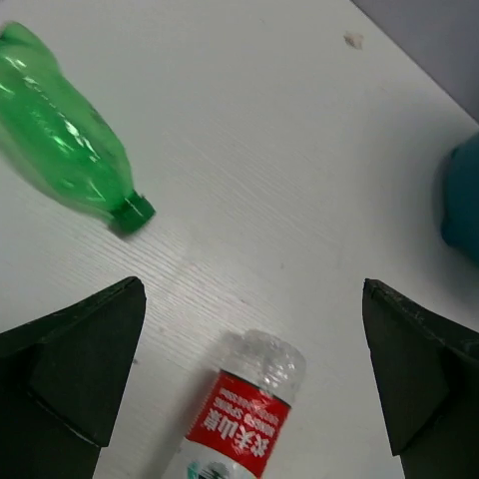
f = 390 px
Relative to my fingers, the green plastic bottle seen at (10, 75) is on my left.
